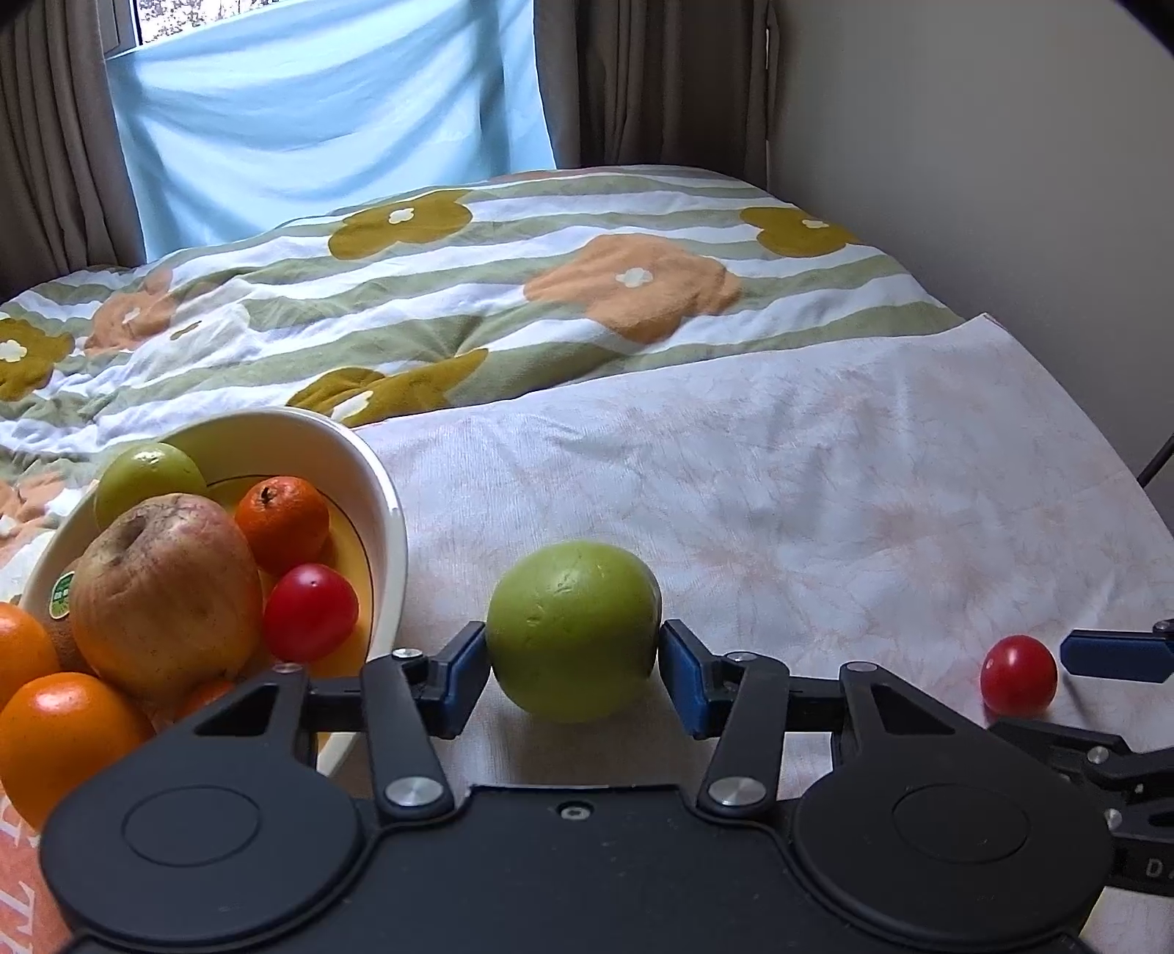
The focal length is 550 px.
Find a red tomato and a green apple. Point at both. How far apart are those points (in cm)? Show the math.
Red tomato: pixel (310, 613), depth ≈ 15.7 cm
Green apple: pixel (574, 630), depth ≈ 12.6 cm
Gap across the image ≈ 8.4 cm
Depth gap = 15.7 - 12.6 = 3.1 cm
Distance = √(gap across the image² + depth gap²) = √(8.4² + 3.1²) = 9.0 cm
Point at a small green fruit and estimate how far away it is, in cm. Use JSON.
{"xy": [147, 481], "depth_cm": 16.6}
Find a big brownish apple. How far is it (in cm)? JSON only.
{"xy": [166, 595], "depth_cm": 12.2}
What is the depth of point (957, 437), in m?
0.24
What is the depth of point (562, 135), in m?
1.13
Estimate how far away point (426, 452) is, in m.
0.24
